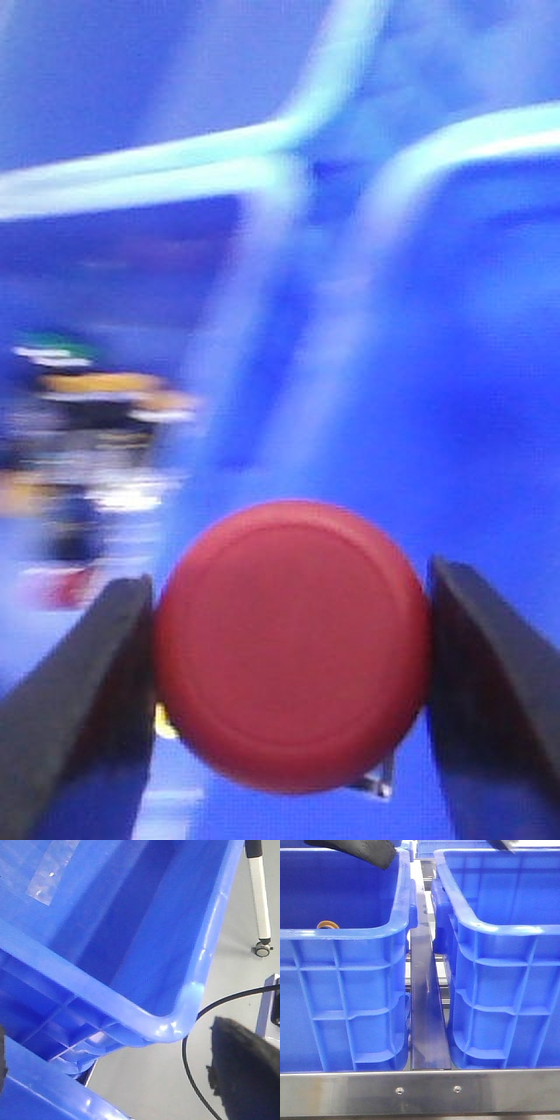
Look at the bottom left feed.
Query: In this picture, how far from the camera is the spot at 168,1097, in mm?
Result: The spot at 168,1097 sits about 1211 mm away.
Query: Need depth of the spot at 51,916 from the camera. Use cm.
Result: Depth: 39.1 cm.
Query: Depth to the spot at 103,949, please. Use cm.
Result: It's roughly 41.3 cm from the lens.
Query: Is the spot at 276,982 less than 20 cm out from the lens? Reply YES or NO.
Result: NO.
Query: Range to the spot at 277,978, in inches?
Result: The camera is 22.3 in from the spot at 277,978.
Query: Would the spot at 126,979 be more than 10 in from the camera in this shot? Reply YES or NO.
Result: YES.
